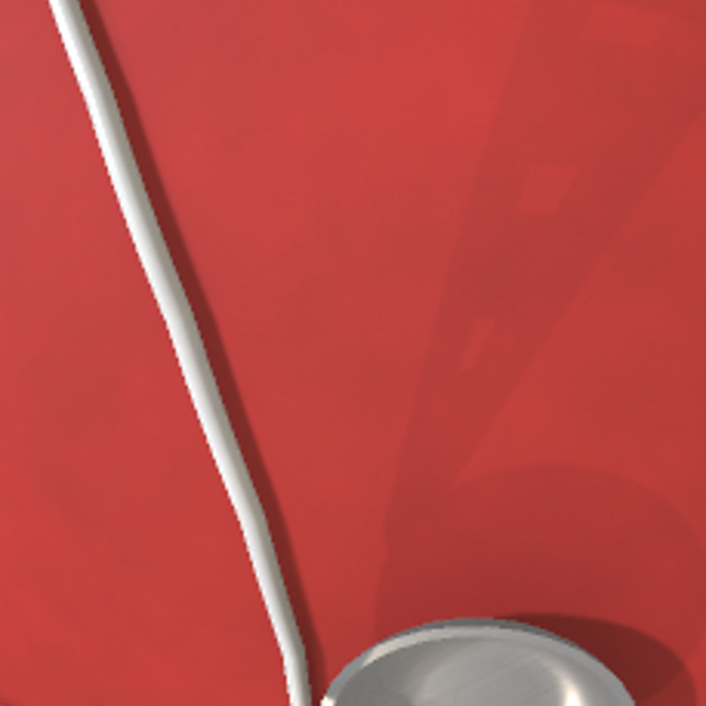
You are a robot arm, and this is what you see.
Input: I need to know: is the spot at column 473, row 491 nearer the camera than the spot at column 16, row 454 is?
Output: Yep
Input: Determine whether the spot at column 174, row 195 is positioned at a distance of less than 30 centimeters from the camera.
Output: Yep
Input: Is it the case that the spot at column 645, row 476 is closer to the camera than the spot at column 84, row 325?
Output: Yep
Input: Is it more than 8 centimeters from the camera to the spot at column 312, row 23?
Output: Yep
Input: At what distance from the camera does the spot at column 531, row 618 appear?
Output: Roughly 13.7 centimeters
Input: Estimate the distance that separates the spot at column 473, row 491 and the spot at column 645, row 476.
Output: Roughly 4.1 centimeters
